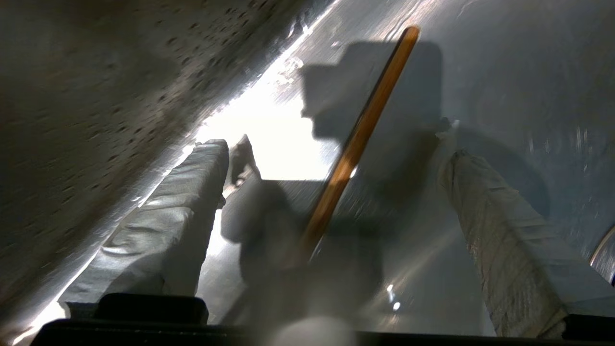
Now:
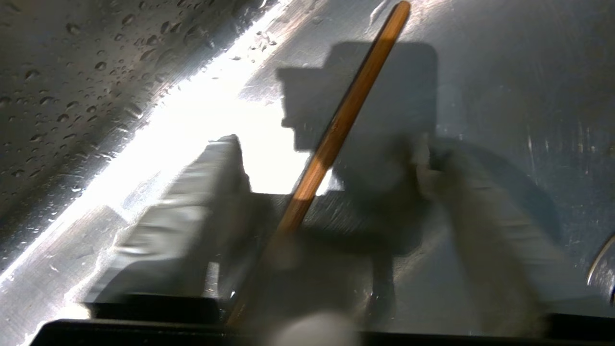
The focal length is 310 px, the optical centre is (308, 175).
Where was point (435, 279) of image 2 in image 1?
[447, 269]
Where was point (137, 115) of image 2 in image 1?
[184, 135]
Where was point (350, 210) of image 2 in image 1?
[371, 210]
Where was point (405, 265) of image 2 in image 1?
[421, 257]
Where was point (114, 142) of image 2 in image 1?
[169, 157]
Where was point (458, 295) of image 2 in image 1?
[469, 283]
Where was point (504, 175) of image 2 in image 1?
[507, 176]
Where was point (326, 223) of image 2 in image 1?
[350, 222]
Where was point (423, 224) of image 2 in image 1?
[435, 220]
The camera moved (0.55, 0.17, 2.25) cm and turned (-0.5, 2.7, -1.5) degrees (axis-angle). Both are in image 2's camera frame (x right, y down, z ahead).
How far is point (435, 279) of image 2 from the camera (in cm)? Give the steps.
In image 1: (447, 269)
Lens distortion: small
Corrected for the turn = (447, 269) rotated by (0.5, -2.7, 1.5) degrees = (427, 268)
Disparity in y = 268 - 279 = -11 px
Pixels from centre = 268 - 175 = 93 px
Depth = (focal length * move down - pixels from centre * move ahead) / disparity = (310 * 0.17 - 93 * 2.25) / (-11) = (52.7 - 209.25) / (-11) = -156.55 / (-11) = 14.2 cm
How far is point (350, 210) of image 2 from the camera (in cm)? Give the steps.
In image 1: (371, 210)
Lens distortion: small
Corrected for the turn = (371, 210) rotated by (0.5, -2.7, 1.5) degrees = (355, 208)
Disparity in x = 355 - 350 = 5 px, too small to triangulate
Depth: about 13.5 cm
